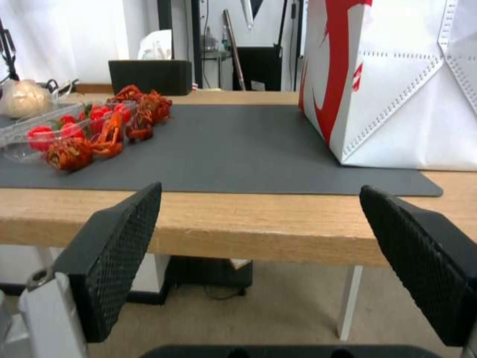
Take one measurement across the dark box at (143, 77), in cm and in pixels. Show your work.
True span ≈ 23.8 cm
Edges: (111, 77), (191, 77)
Apparent span = 191 - 111 = 80 px
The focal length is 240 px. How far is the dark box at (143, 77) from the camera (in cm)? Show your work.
Distance from the camera = focal length * true span / apparent span = 240 * 23.8 / 80 = 71.4 cm
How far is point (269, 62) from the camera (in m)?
2.56
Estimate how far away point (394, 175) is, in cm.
27.0
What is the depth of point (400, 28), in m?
0.25
